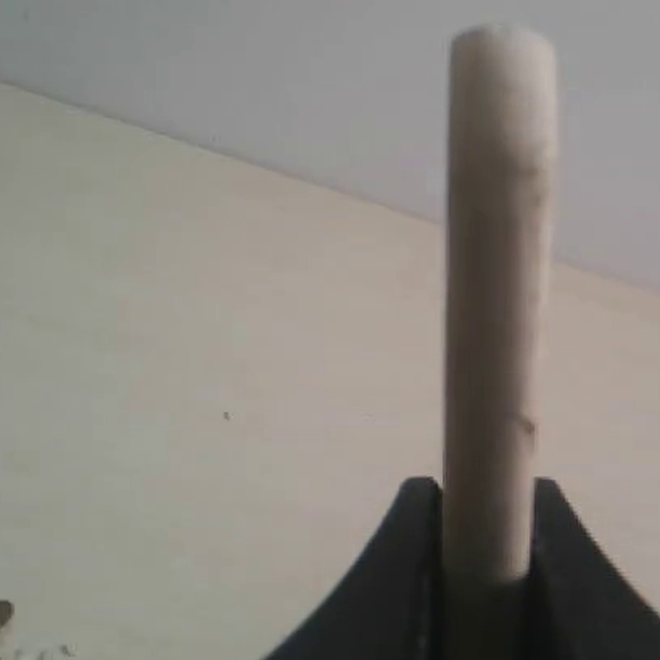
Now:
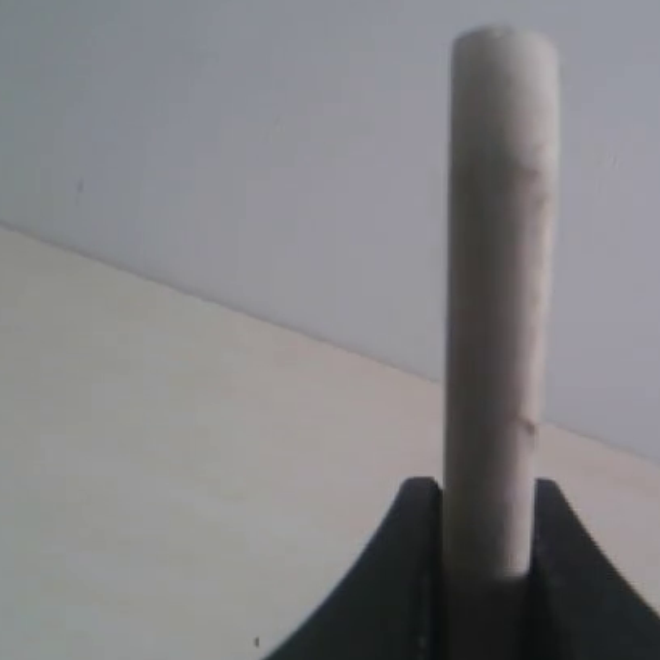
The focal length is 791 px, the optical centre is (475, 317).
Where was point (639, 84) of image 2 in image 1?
out of view
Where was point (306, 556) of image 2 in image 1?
[280, 349]
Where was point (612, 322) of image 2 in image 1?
[596, 132]
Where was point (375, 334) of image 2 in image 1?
[350, 165]
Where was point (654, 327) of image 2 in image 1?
[641, 134]
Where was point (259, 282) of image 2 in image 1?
[224, 114]
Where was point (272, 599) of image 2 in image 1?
[243, 382]
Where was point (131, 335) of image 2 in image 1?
[91, 165]
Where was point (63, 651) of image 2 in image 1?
[16, 413]
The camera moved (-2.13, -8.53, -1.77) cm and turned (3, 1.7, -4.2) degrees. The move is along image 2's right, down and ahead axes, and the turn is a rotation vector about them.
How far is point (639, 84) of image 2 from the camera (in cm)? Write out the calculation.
Match in image 1: out of view, so can't triangulate
Depth: about 43.2 cm
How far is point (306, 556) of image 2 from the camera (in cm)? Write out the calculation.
Match in image 1: (280, 349)
Lens distortion: small
Without the rotation = (280, 349) rotated by (-3, -1.7, 4.2) degrees = (251, 376)
Disparity in y = 376 - 556 = -180 px
Pixels from centre = 376 - 317 = 59 px
Depth = (focal length * move down - pixels from centre * move ahead) / disparity = (791 * (-8.53) - 59 * (-1.77)) / (-180) = (-6747.23 - (-104.43)) / (-180) = -6642.8 / (-180) = 36.9 cm
